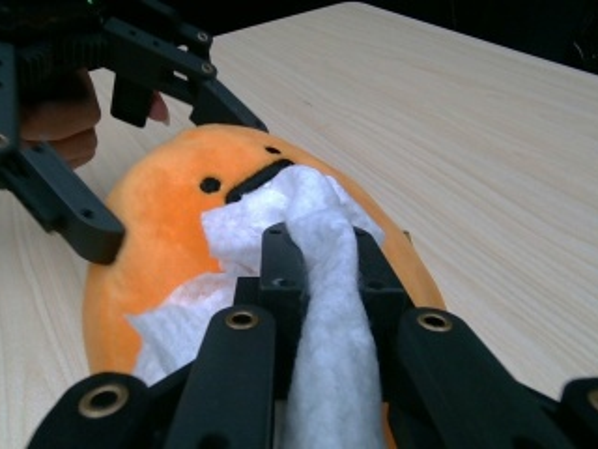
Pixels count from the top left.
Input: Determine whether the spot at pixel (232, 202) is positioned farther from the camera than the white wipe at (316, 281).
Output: yes
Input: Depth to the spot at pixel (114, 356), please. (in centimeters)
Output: 10.1
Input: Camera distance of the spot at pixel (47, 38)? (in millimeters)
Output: 159
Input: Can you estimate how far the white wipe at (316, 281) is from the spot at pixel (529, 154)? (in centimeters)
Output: 30.3
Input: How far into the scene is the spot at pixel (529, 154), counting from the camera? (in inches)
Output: 12.7
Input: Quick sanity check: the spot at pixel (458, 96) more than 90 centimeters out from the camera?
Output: no
